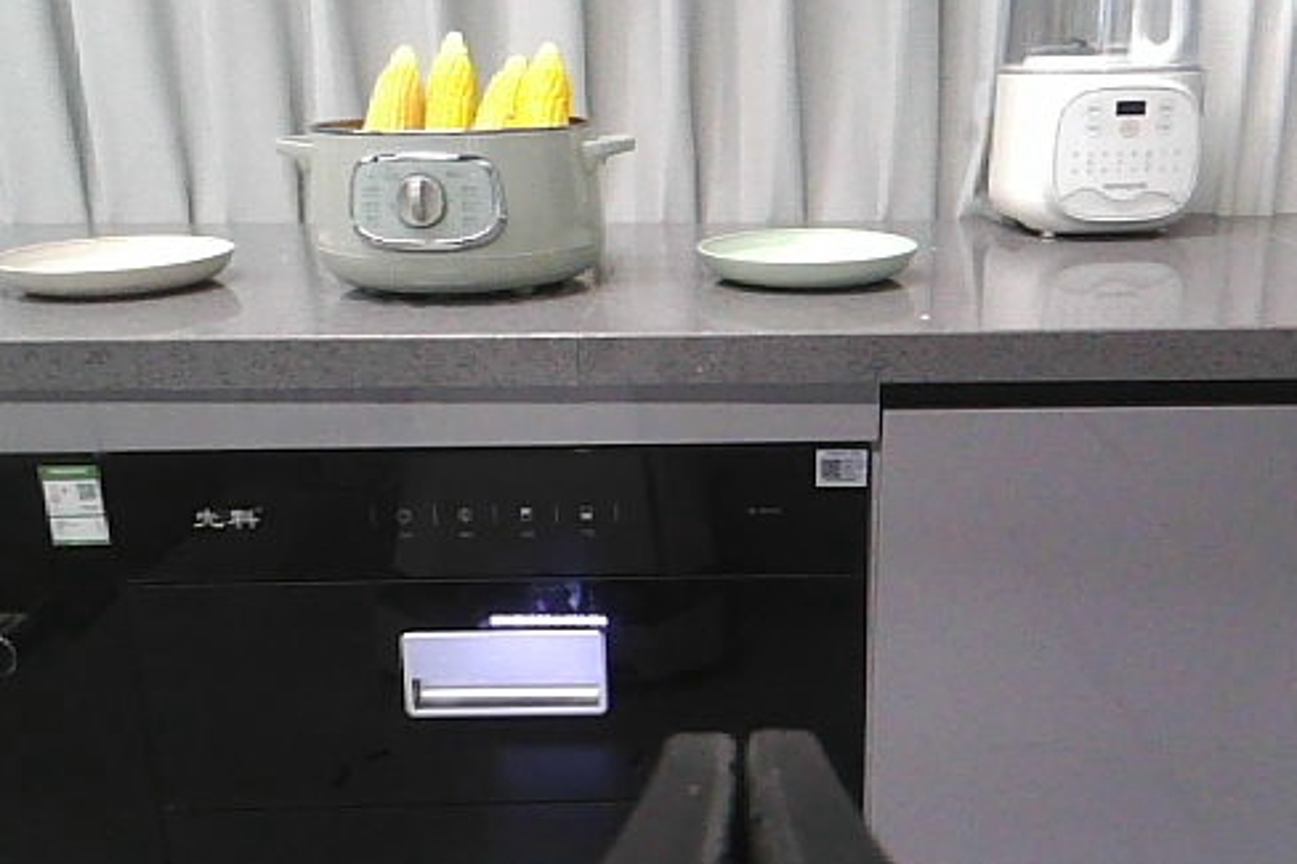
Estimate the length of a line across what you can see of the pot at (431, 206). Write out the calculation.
True size ≈ 24.6 cm
Edges: (307, 208), (599, 205)
Apparent size = √((599 − 307)² + (208 − 205)²) = 292 px
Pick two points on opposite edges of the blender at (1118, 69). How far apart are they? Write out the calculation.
True size ≈ 19.3 cm
Edges: (1003, 69), (1199, 69)
Apparent size = 1199 − 1003 = 196 px
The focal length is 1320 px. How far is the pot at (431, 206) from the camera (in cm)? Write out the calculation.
Depth = focal length × true size ÷ apparent size = 1320 × 24.6 ÷ 292 = 111.2 cm
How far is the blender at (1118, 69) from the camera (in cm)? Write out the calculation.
Depth = focal length × true size ÷ apparent size = 1320 × 19.3 ÷ 196 = 130.0 cm
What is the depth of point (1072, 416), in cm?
99.0
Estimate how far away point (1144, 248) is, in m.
1.33
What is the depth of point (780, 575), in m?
1.06
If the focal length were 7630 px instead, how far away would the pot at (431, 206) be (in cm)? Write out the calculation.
Depth = focal length × true size ÷ apparent size = 7630 × 24.6 ÷ 292 = 642.8 cm
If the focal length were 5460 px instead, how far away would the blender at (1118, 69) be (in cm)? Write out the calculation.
Depth = focal length × true size ÷ apparent size = 5460 × 19.3 ÷ 196 = 537.6 cm
